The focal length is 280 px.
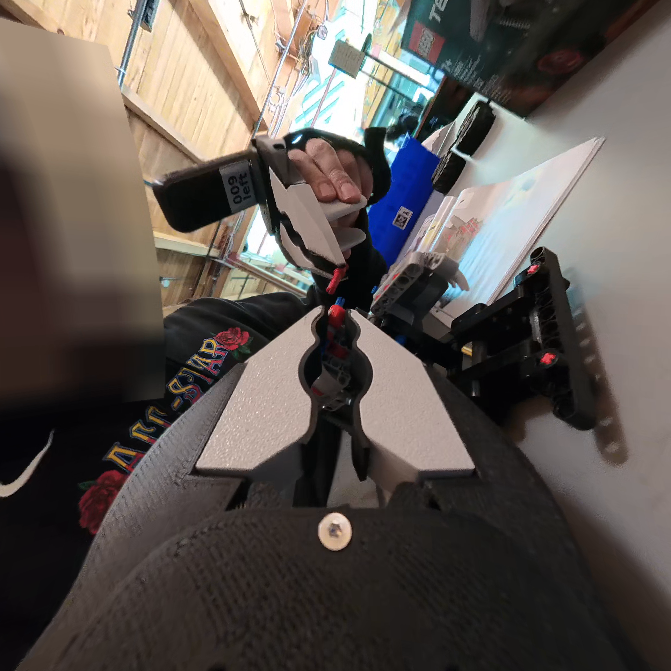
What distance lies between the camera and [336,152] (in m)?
0.225

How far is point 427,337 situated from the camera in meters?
0.144

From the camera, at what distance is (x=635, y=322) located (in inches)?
3.63

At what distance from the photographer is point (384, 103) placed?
4.887 m

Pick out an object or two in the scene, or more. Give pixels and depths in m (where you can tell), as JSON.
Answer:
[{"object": "black chassis", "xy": [526, 333]}, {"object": "open instruction booklet", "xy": [526, 225], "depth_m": 0.181}, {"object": "blue bin", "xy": [406, 188], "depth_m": 0.600}]

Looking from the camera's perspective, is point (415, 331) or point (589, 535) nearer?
point (589, 535)

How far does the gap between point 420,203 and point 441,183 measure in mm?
173

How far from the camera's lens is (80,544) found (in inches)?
8.73

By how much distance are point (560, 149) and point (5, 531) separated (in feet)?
1.575

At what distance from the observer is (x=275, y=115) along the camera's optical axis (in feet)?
16.217

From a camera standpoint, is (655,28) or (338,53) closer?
(655,28)

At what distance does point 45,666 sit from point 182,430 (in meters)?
0.040

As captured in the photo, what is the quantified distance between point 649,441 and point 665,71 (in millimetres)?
176

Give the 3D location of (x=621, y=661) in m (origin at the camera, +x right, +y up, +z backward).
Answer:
(0.040, -0.046, -0.040)

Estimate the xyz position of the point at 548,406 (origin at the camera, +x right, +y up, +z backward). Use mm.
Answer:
(81, -27, -107)

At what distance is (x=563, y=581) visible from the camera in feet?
0.155

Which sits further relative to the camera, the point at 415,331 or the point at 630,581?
the point at 415,331

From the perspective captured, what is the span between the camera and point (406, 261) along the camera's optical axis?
12.1 cm
